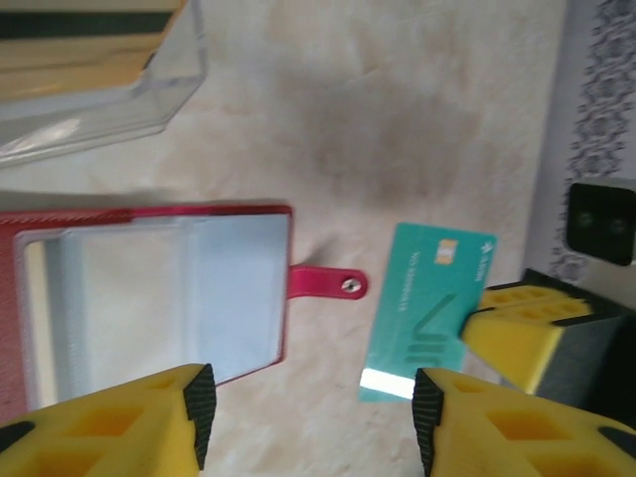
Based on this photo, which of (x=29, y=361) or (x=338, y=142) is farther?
(x=338, y=142)

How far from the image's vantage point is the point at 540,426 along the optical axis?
68mm

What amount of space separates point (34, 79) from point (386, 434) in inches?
16.13

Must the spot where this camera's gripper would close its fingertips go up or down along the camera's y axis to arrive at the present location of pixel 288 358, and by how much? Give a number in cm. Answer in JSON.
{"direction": "down", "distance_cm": 4.6}

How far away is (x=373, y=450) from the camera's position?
1.266ft

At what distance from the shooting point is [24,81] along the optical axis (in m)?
0.11

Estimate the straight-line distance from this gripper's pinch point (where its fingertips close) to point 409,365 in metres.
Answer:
0.10

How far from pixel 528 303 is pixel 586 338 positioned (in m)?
0.03

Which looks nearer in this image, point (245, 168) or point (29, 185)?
point (29, 185)

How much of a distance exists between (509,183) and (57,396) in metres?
0.57

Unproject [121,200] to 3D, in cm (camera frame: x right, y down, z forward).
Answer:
(-8.3, -1.8, 17.1)

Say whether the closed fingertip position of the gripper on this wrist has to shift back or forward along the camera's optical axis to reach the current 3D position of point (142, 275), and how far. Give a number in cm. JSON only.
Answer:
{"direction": "forward", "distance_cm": 8.2}

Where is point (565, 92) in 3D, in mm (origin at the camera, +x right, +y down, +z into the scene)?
(427, -250, 648)

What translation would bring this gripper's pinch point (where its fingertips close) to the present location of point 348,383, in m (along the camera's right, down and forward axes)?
(0.030, 0.085, 0.237)

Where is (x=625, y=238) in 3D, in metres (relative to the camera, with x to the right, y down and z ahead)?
(0.160, -0.002, 0.197)

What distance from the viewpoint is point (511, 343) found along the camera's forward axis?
176mm

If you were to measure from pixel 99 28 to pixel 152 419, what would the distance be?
10.9 centimetres

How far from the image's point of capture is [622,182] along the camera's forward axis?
0.20 metres

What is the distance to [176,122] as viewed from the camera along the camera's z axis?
0.602 feet

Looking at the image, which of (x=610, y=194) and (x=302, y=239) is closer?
(x=610, y=194)

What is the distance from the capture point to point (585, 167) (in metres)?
0.63

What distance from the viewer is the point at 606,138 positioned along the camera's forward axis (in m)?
0.61

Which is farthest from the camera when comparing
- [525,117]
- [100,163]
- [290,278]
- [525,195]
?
[525,195]

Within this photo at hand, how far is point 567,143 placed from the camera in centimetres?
64.8

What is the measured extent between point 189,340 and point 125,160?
0.09 m

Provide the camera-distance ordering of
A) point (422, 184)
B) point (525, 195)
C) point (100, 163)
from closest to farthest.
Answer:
1. point (100, 163)
2. point (422, 184)
3. point (525, 195)

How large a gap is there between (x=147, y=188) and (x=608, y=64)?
74.2 centimetres
